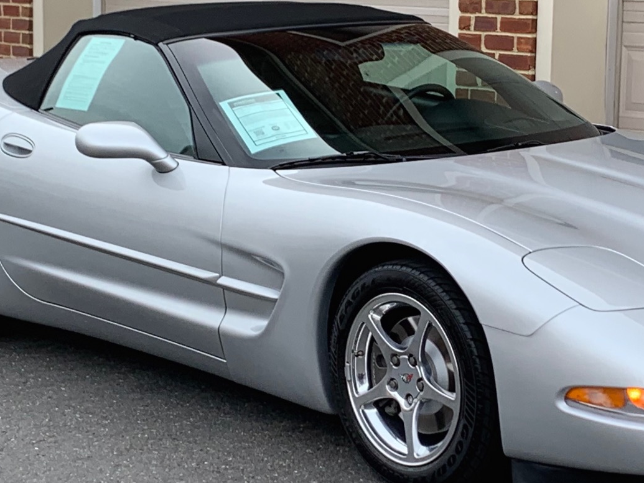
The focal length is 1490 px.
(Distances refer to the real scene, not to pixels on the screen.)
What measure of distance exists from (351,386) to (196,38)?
146 centimetres

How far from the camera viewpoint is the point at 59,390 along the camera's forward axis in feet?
17.2

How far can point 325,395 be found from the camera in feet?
14.3

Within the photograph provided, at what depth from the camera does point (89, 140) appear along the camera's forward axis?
4.64 meters

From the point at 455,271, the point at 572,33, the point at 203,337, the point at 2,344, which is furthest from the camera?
the point at 572,33

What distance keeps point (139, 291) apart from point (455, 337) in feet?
4.45

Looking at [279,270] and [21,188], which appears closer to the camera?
[279,270]

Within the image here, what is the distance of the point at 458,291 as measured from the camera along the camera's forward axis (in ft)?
12.8

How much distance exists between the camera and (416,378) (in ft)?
13.3

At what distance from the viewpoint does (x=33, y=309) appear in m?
5.42

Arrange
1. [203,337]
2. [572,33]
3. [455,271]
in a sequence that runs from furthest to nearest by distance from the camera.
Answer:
1. [572,33]
2. [203,337]
3. [455,271]

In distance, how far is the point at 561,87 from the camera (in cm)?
765

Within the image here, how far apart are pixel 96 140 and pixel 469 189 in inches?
46.8

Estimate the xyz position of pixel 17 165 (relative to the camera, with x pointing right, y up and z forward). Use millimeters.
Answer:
(-1074, 270, 5344)

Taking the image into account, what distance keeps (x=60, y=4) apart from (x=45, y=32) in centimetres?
22

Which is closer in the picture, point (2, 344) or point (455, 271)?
point (455, 271)

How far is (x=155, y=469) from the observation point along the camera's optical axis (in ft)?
14.5

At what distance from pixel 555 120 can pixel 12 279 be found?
2.03 m

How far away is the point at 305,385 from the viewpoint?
14.4ft

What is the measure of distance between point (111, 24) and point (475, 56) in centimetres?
132

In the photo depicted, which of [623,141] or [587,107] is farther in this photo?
[587,107]

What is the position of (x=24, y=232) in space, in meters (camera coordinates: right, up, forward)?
(-1.04, 0.03, 5.31)

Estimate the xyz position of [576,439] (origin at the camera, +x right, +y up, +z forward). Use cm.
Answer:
(63, -50, 368)
